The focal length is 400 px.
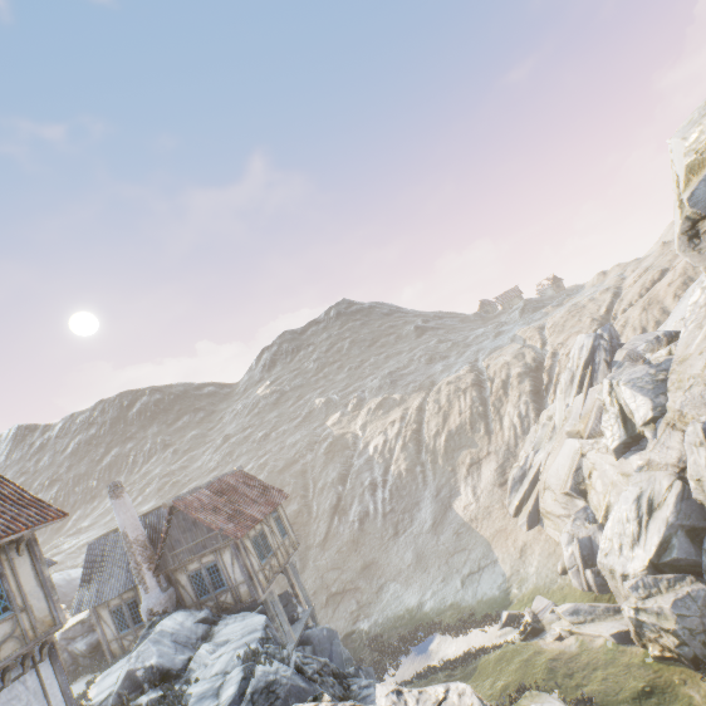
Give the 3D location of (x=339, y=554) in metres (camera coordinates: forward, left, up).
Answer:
(40.66, 1.26, -20.59)

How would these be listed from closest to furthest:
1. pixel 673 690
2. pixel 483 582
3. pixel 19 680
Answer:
pixel 19 680 < pixel 673 690 < pixel 483 582

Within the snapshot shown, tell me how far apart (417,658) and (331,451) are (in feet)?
119

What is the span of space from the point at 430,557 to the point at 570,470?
1439cm

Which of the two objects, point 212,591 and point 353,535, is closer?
point 212,591

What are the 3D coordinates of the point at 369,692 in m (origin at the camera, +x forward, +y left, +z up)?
(13.95, -0.62, -11.98)

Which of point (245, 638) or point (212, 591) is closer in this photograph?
point (245, 638)

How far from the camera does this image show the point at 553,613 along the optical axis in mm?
22130

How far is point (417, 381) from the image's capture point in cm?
7090

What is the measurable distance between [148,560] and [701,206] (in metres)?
31.8

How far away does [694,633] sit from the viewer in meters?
14.6

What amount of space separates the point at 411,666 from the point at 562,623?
9979mm

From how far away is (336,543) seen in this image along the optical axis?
139 ft

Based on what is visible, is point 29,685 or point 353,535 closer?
point 29,685

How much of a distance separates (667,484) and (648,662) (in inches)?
322

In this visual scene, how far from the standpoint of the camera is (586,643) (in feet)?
60.6

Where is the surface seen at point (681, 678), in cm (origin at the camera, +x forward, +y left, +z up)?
(1449, -1240, -1231)

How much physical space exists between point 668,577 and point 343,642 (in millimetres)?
23245

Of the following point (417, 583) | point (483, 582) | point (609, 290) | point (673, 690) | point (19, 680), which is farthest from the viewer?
point (609, 290)

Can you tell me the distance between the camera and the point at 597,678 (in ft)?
52.5

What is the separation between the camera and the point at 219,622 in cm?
1812

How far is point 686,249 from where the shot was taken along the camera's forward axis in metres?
22.6

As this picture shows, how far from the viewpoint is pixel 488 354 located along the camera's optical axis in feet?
207
